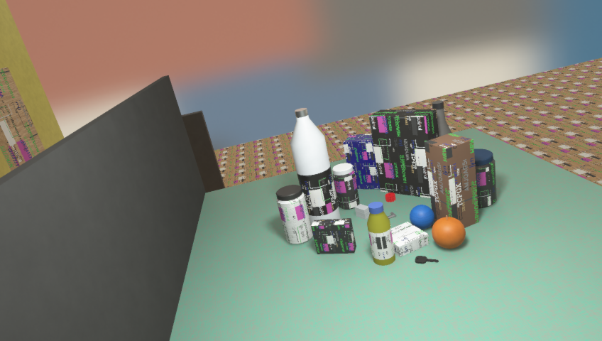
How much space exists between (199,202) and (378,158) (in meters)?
0.601

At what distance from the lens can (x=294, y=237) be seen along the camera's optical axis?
1.032 m

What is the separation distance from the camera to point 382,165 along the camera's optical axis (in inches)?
46.63

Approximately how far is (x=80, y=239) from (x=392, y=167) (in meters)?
0.817

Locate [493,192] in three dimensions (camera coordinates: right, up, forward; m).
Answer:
(0.462, -0.052, 1.008)

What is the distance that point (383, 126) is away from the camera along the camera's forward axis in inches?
44.40

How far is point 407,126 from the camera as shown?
1.082 meters

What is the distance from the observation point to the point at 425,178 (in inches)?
43.64

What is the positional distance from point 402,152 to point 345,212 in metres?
0.224

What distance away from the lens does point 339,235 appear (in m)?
0.947

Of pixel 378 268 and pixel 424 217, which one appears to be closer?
pixel 378 268

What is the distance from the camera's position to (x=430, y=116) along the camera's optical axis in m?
1.056

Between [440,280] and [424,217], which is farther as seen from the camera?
[424,217]

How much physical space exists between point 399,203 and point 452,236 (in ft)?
0.912

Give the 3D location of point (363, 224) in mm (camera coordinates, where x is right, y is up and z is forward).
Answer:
(159, -137, 1071)

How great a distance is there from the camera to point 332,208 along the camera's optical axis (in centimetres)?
107.9

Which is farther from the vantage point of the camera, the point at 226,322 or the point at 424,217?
the point at 424,217
